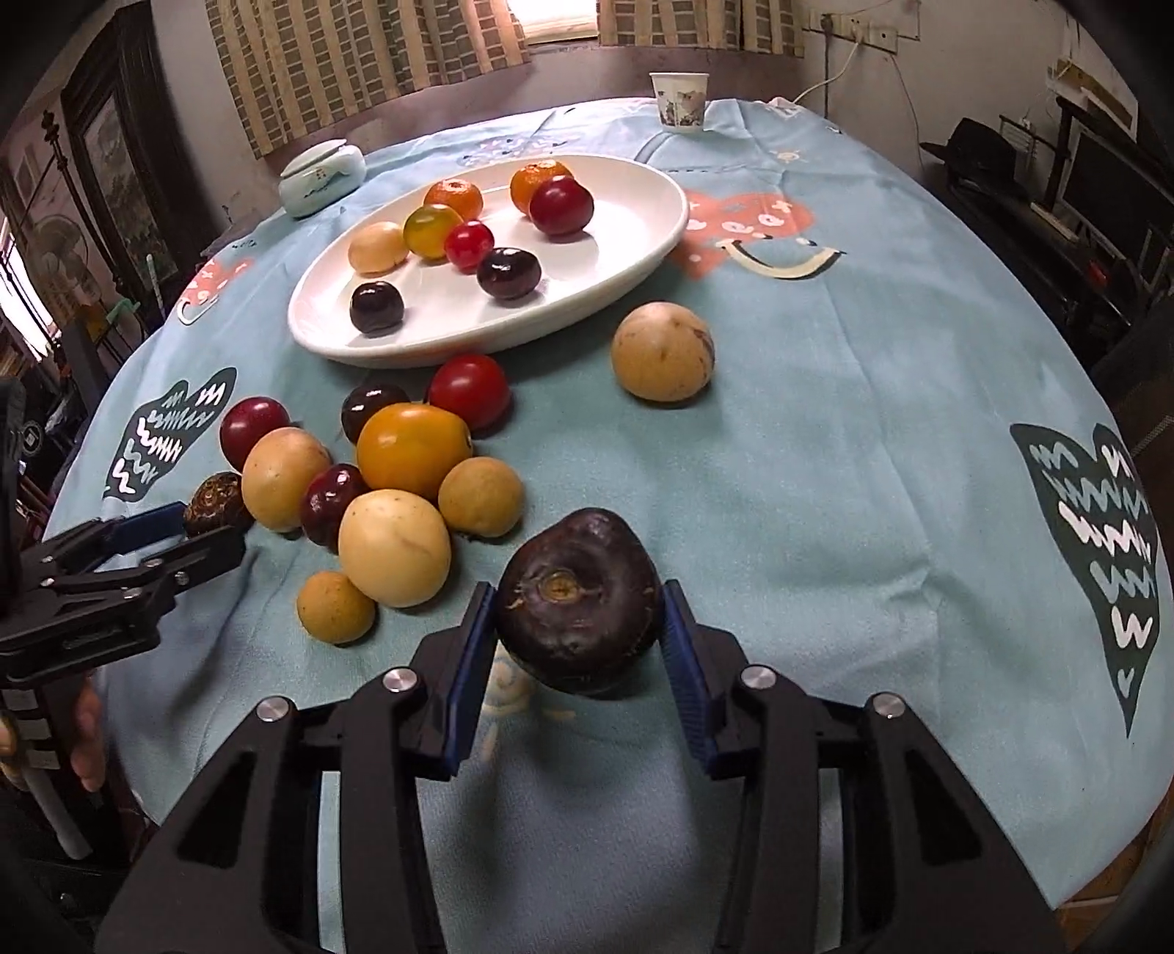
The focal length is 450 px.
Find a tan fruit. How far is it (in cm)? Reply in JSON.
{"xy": [483, 494], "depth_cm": 14.0}
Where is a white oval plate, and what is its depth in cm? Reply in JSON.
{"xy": [642, 210], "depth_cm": 25.3}
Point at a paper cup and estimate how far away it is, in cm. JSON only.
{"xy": [674, 114], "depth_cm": 39.9}
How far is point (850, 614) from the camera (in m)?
0.114
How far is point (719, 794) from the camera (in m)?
0.093
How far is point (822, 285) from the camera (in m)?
0.205
